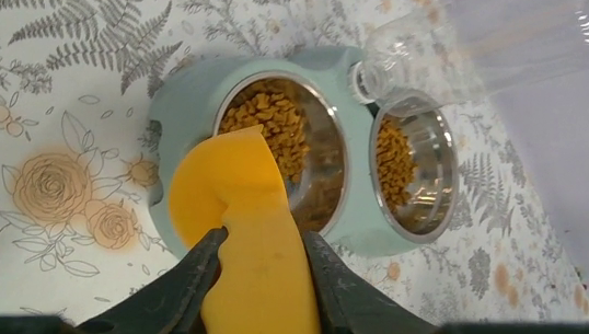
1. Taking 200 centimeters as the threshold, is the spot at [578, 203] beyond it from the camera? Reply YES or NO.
NO
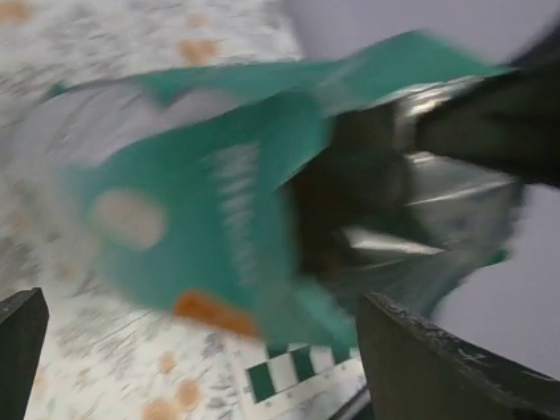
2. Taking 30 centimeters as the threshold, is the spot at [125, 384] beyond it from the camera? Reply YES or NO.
YES
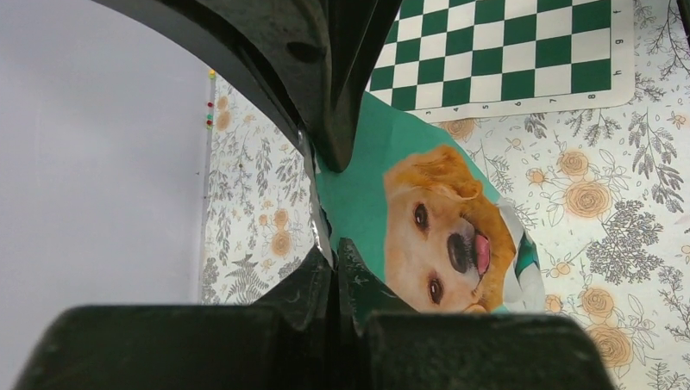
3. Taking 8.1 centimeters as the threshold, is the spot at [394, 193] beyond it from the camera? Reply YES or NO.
YES
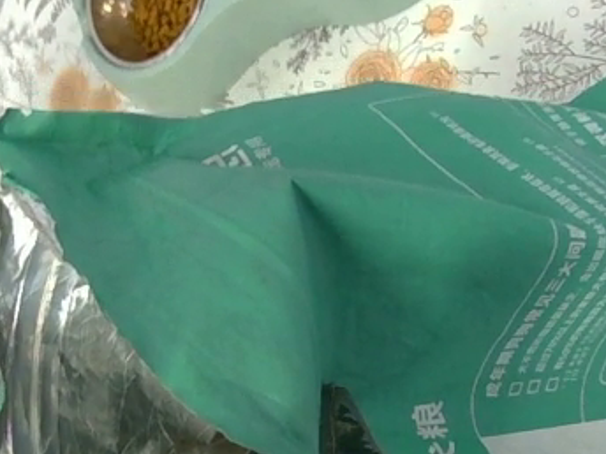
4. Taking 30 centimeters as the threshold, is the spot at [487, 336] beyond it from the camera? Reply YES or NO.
NO
